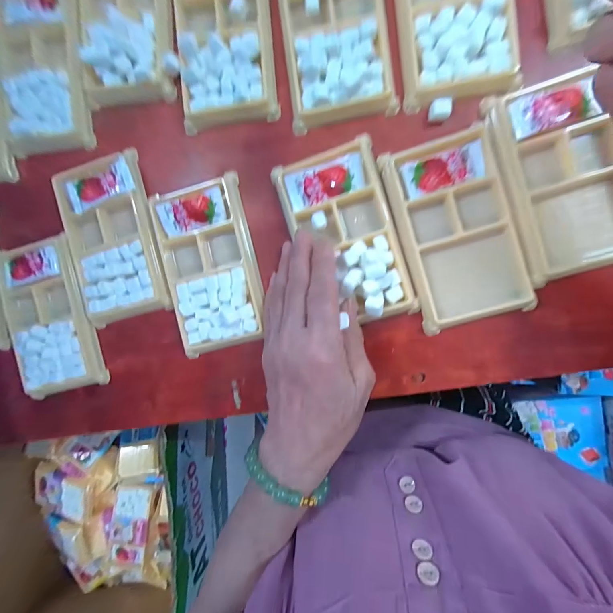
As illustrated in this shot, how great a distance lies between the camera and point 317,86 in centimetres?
23.1

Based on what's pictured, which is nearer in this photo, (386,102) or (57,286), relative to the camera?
(386,102)

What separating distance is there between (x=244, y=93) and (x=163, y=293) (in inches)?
6.73

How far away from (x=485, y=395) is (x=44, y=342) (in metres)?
0.438

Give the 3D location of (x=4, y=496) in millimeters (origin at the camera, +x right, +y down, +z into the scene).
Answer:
(-542, 341, 553)

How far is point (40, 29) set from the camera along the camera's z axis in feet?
0.853

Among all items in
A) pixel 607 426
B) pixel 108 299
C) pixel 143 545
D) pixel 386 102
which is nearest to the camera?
pixel 386 102

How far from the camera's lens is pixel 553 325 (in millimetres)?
226

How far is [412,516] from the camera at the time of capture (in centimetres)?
22.4

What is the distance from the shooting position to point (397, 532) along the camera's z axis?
0.216 m

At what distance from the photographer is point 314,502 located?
20.3 cm

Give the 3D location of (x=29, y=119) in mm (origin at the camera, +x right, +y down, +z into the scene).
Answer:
(-237, -160, 264)

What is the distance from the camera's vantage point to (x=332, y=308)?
19.8 centimetres

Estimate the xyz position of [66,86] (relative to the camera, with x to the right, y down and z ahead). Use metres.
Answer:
(-0.201, -0.184, 0.258)

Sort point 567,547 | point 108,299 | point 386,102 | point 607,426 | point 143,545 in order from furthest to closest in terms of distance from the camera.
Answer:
point 607,426
point 143,545
point 108,299
point 386,102
point 567,547

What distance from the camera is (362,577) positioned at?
0.194m

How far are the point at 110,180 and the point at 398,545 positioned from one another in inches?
13.85

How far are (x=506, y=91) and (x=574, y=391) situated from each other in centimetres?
47.9

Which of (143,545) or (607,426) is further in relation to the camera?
(607,426)

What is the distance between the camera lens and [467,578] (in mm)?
182

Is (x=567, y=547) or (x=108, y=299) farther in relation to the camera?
(x=108, y=299)

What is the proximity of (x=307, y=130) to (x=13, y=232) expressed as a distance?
293mm

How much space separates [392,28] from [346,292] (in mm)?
202
